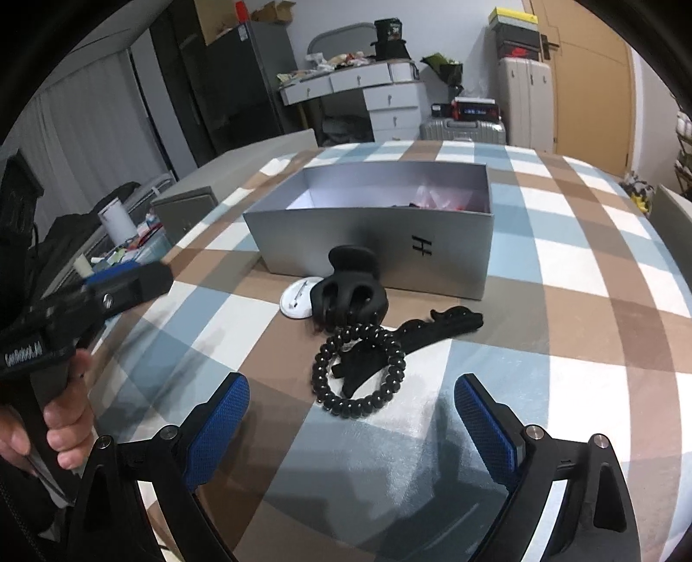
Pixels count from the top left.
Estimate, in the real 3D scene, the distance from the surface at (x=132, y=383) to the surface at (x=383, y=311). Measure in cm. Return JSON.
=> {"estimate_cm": 23.6}
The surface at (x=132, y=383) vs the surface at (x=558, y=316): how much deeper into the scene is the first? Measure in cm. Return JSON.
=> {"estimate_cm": 3.4}
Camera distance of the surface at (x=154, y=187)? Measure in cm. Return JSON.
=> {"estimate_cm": 125.7}
